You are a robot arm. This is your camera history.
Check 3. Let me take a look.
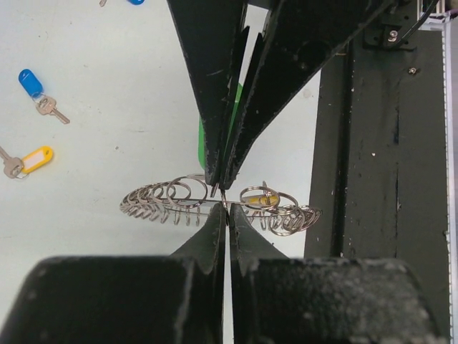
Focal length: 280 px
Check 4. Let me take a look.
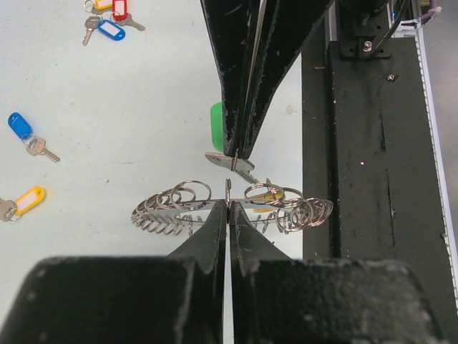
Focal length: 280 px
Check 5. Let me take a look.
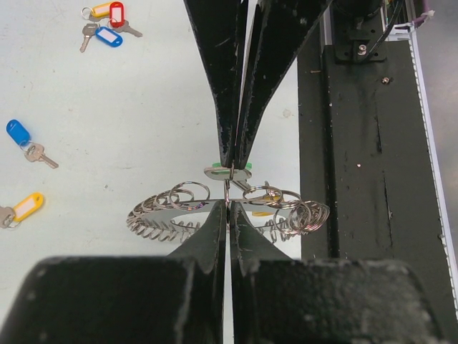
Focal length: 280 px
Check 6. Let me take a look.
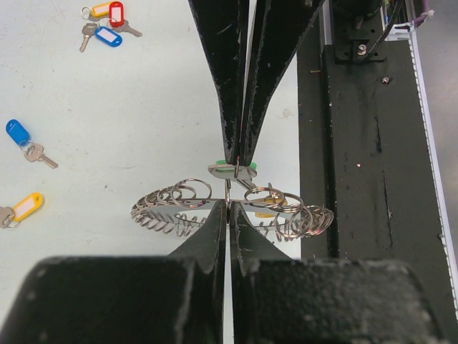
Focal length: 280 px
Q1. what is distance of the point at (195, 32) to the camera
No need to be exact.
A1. I'd say 431 mm.

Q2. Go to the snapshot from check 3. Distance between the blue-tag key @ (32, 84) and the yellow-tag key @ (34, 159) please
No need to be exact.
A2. Estimated: 106 mm.

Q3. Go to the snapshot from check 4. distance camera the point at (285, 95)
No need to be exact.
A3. The depth is 389 mm.

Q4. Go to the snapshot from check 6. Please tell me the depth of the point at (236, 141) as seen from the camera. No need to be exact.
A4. Close to 124 mm.

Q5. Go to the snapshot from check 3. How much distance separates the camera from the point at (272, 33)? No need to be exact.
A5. 68 mm.

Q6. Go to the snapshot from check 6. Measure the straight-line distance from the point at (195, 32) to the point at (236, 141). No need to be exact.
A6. Roughly 374 mm in a straight line.

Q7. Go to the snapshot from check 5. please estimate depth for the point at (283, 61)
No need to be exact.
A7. 93 mm.

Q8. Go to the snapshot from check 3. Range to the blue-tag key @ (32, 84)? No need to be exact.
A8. 373 mm, roughly.

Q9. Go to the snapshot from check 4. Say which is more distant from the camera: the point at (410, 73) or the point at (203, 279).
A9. The farther one is the point at (410, 73).

